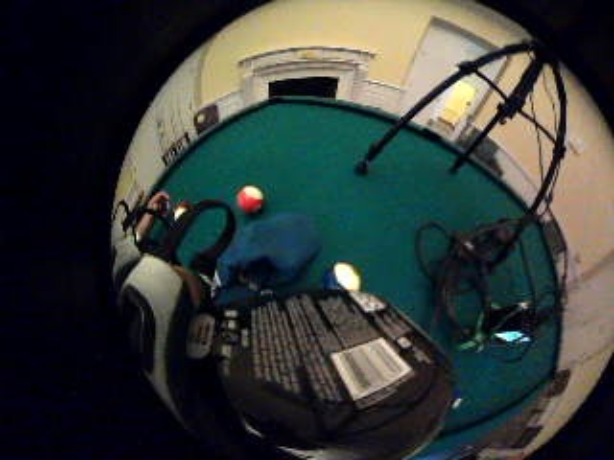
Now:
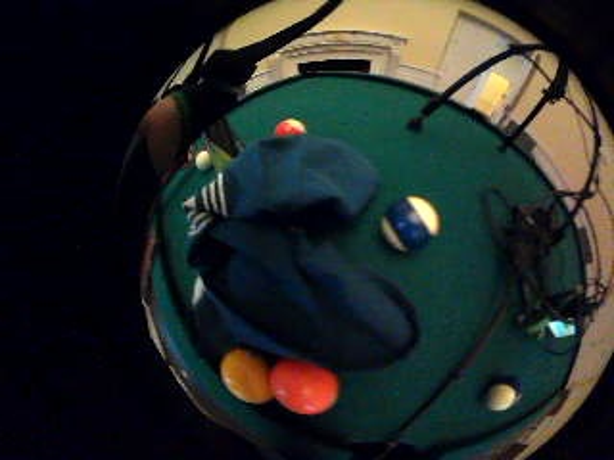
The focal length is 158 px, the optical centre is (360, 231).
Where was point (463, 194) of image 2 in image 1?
[399, 237]
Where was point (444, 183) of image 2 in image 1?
[381, 229]
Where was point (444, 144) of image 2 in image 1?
[389, 183]
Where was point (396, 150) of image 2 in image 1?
[340, 201]
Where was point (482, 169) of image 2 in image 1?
[426, 203]
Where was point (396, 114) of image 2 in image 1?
[347, 153]
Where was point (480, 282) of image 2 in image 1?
[409, 314]
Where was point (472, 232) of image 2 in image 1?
[404, 273]
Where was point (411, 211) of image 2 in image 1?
[336, 277]
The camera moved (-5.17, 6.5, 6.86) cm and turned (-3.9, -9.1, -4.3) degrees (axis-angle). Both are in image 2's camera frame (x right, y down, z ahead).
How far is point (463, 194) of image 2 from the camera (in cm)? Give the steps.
Match in image 1: (399, 237)
Lens distortion: too large to triangulate
Depth by eye ~ 23.3 cm
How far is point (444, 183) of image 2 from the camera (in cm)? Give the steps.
Match in image 1: (381, 229)
Lens distortion: too large to triangulate
Depth by eye ~ 23.9 cm
